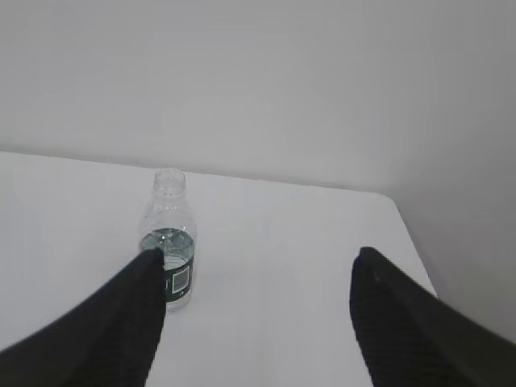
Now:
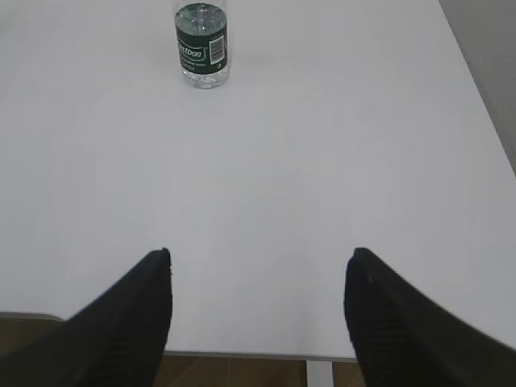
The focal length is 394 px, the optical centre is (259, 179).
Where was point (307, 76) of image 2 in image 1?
[275, 300]
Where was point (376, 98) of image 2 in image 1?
[348, 334]
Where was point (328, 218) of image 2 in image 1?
out of view
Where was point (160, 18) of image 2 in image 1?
[127, 222]
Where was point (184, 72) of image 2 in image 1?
hidden
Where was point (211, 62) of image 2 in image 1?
[173, 291]
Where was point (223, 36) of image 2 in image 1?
[189, 267]
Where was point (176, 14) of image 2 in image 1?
[142, 248]
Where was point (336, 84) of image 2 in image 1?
[306, 312]
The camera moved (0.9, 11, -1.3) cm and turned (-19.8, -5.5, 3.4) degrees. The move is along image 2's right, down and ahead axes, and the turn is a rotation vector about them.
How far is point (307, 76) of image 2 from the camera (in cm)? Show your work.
In image 1: (275, 300)
Lens distortion: small
With the camera's turn undone = (275, 300) rotated by (19.8, 5.5, -3.4) degrees = (315, 158)
Shift in y = 158 - 76 = 82 px
Pixels from centre = 158 - 179 = -21 px
Depth = (focal length * move down - pixels from centre * move ahead) / shift = (394 * 11 - (-21) * (-1.3)) / 82 = (4334 - 27.3) / 82 = 4306.7 / 82 = 52.5 cm
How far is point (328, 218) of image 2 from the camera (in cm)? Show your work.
In image 1: out of view, so can't triangulate
Depth by eye: about 39.6 cm
